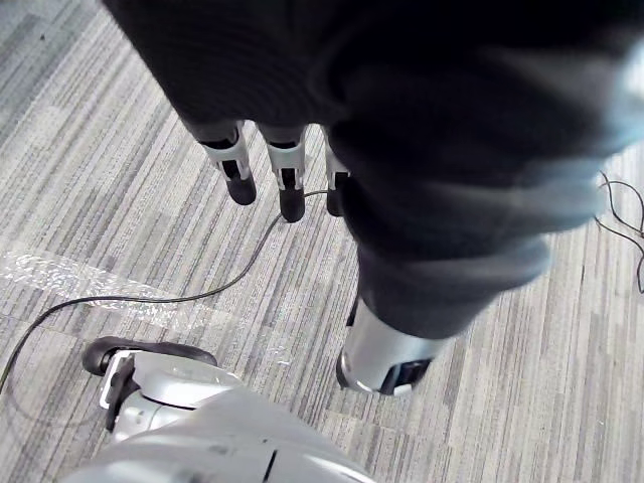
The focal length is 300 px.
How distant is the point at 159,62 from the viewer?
70 millimetres

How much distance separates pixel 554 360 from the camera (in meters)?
0.876

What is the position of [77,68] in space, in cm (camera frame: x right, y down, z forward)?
(-46.3, -33.5, 54.9)

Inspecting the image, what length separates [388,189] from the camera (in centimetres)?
6.9

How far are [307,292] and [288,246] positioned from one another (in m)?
0.107

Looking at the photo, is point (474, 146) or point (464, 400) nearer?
point (474, 146)

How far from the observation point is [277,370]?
0.607 m

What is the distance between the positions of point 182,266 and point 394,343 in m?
0.554

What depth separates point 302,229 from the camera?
65.4cm

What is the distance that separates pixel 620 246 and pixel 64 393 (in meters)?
1.542

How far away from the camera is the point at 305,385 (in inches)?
24.53

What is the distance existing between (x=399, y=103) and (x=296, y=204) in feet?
0.436

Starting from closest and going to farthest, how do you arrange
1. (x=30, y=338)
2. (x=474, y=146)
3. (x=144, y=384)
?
(x=474, y=146) → (x=144, y=384) → (x=30, y=338)

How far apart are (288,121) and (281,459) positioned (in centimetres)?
19.5

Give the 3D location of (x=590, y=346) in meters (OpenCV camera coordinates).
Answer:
(0.797, 0.291, 0.932)

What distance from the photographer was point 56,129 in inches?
20.77

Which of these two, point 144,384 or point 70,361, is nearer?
point 144,384

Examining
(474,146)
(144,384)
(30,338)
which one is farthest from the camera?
(30,338)

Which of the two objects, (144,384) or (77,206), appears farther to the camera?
(77,206)

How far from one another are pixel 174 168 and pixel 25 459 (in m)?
0.533

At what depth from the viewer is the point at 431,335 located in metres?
0.100

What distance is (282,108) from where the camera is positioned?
74 mm

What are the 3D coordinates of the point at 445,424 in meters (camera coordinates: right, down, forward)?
(0.275, 0.414, 0.730)
